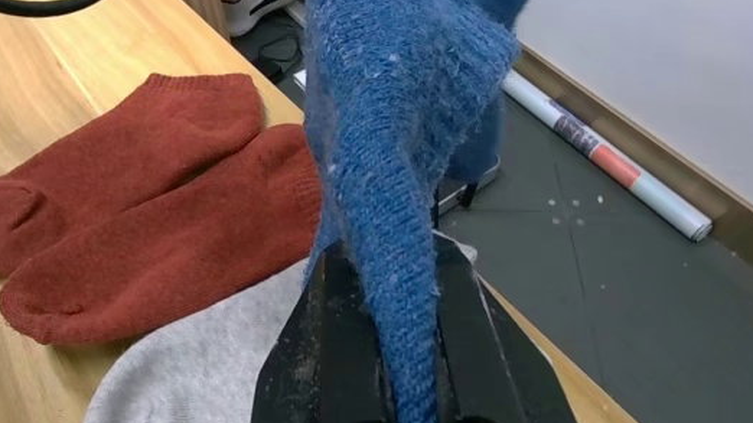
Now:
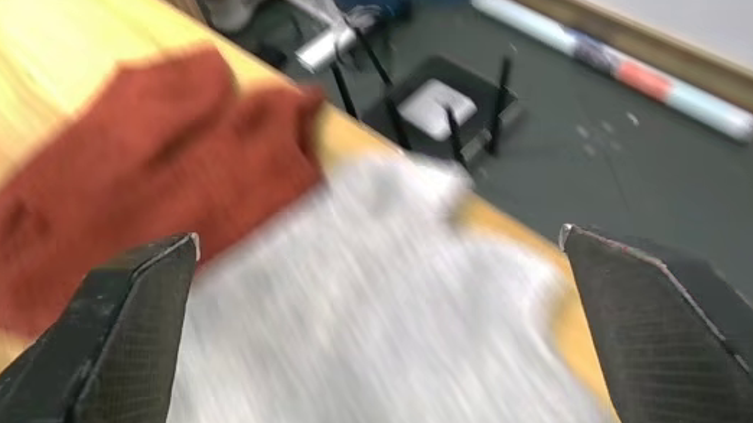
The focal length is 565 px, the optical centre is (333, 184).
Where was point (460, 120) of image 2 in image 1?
hidden
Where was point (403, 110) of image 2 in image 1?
hidden
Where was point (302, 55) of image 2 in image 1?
[299, 77]
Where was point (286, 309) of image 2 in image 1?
hidden
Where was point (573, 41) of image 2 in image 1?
[556, 114]
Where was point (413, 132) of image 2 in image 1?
hidden
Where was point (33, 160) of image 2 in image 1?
[55, 153]
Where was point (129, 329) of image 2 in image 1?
on the gripper
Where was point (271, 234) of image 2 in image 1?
[285, 275]
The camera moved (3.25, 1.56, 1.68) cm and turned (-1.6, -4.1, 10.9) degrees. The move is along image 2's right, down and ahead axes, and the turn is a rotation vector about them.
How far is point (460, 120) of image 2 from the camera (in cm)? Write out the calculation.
In image 1: hidden, so can't triangulate
Depth by eye ≈ 105.7 cm
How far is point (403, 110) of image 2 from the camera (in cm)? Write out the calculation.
In image 1: hidden, so can't triangulate
Depth by eye ≈ 109.7 cm
